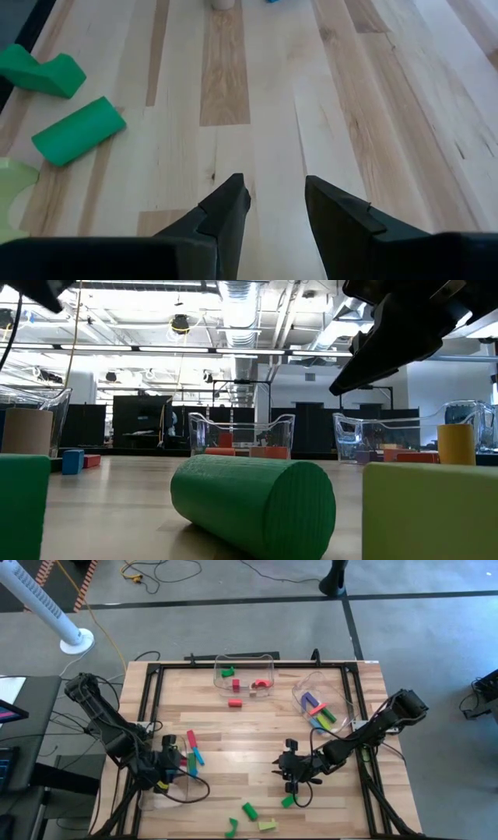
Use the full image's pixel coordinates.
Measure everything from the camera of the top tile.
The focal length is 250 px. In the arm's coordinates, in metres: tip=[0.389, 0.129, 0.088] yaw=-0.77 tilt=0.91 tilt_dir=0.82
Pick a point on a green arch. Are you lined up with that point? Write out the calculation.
Green arch: at (43, 72)
Spot straight below the gripper: (270, 230)
Offset right in the image ≈ -0.195 m
Offset up in the image ≈ 0.125 m
Image right, in the arm's axes = (cos(yaw), sin(yaw)) = (cos(-0.77), sin(-0.77)) = (0.718, -0.696)
Image up, in the arm's axes = (-sin(yaw), cos(yaw)) = (0.696, 0.718)
Move = offset right × image right + offset up × image up = -0.195 × (0.718, -0.696) + 0.125 × (0.696, 0.718) = (-0.053, 0.225) m
Target = tip + move = (0.389, 0.129) + (-0.053, 0.225) = (0.336, 0.354) m
Distance to move = √((-0.053)² + 0.225²) = 0.231 m
Lined up (within 0.02 m)? 0.231 ≥ 0.02, so no
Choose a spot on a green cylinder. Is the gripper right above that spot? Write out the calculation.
Green cylinder: at (78, 130)
Spot straight below the gripper: (270, 230)
Offset right in the image ≈ -0.150 m
Offset up in the image ≈ 0.069 m
Image right, in the arm's axes = (cos(yaw), sin(yaw)) = (cos(-0.77), sin(-0.77)) = (0.718, -0.696)
Image up, in the arm's axes = (-sin(yaw), cos(yaw)) = (0.696, 0.718)
Move = offset right × image right + offset up × image up = -0.150 × (0.718, -0.696) + 0.069 × (0.696, 0.718) = (-0.060, 0.154) m
Target = tip + move = (0.389, 0.129) + (-0.060, 0.154) = (0.329, 0.283) m
Distance to move = √((-0.060)² + 0.154²) = 0.165 m
Lined up (within 0.02 m)? 0.165 ≥ 0.02, so no
